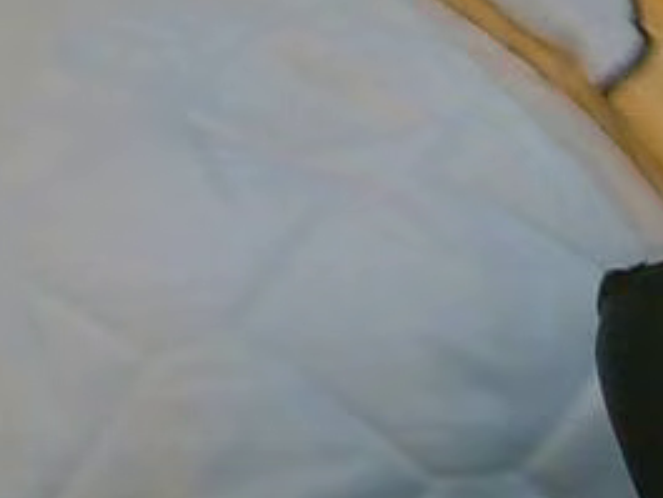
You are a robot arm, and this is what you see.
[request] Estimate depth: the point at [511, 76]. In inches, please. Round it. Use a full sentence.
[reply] The point at [511, 76] sits 19 inches from the camera.
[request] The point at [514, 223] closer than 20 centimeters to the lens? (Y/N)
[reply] N
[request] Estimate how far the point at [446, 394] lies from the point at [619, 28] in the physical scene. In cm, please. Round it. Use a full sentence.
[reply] The 3D distance between the point at [619, 28] and the point at [446, 394] comes to 18 centimeters.
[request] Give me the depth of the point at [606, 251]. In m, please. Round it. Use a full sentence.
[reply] The depth of the point at [606, 251] is 0.43 meters.
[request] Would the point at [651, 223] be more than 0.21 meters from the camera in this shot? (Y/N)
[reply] Y
